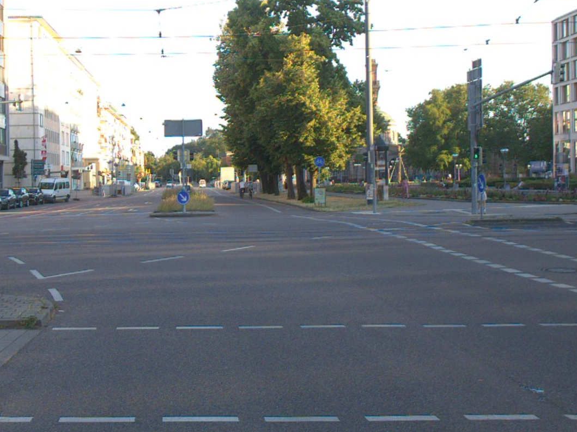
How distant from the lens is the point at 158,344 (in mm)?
8814

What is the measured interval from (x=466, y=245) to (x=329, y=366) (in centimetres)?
1328

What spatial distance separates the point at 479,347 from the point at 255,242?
1322 cm

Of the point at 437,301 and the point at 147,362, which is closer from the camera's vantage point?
the point at 147,362

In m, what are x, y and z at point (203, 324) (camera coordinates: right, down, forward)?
(-0.99, 1.19, 10.18)

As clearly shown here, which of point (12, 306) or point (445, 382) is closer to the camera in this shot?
point (445, 382)

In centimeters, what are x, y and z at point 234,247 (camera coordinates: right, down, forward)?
(-126, 69, 2028)

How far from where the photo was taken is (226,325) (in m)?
10.0

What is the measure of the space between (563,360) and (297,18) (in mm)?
60951

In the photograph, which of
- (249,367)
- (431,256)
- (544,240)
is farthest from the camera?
(544,240)

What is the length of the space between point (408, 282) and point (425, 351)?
19.3ft

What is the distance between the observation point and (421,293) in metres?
13.0

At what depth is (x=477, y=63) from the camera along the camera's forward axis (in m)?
44.3

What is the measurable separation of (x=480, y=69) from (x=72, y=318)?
121 ft

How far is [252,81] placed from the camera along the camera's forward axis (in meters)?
72.6

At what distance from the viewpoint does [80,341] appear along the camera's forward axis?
8.84m

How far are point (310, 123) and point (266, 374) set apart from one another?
162 ft

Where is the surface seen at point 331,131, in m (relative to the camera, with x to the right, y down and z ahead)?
(2.85, -5.32, 58.78)

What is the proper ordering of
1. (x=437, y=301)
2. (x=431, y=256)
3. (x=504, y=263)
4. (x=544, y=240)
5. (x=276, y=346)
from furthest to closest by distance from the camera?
(x=544, y=240), (x=431, y=256), (x=504, y=263), (x=437, y=301), (x=276, y=346)

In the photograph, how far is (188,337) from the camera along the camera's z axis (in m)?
9.17

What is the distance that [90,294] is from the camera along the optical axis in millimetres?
12530

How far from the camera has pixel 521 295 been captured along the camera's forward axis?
12.8 m

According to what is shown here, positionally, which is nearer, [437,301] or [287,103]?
[437,301]
